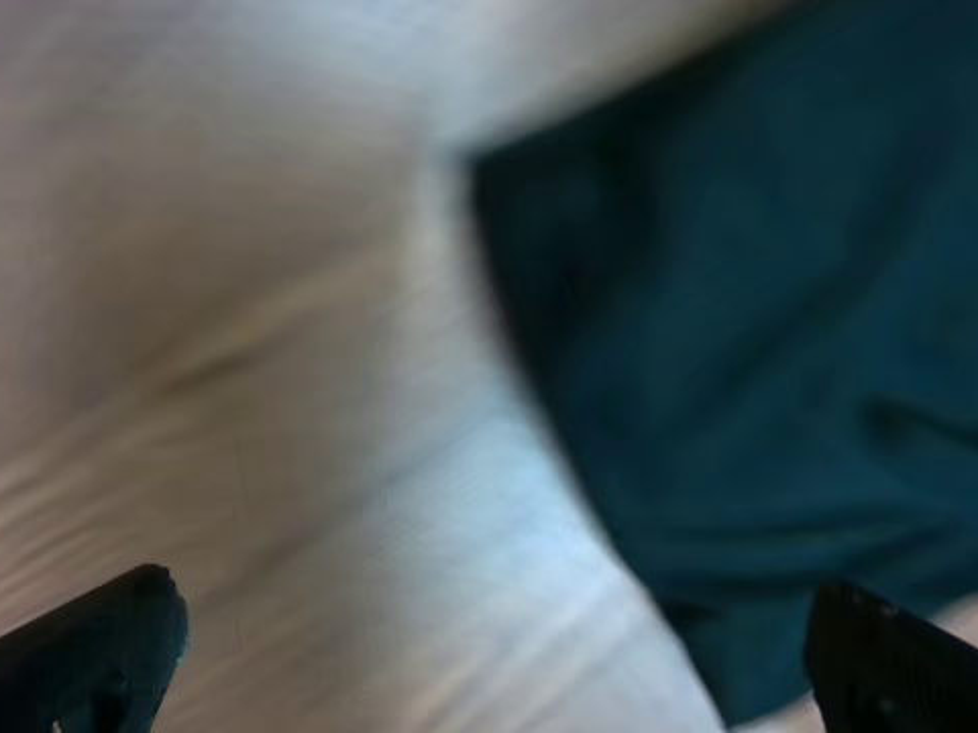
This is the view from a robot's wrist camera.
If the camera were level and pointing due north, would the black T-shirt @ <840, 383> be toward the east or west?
east
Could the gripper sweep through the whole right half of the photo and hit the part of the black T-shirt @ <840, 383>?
yes
